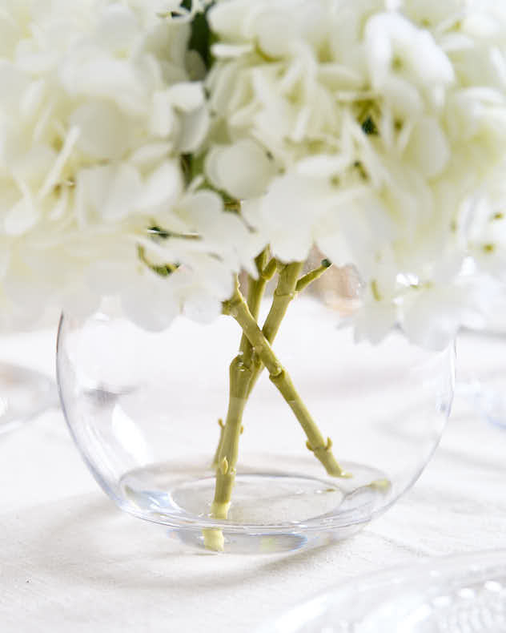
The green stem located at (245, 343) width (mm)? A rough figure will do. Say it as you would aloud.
Eight millimetres.
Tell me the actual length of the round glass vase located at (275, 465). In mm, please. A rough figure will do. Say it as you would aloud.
One hundred forty-four millimetres.
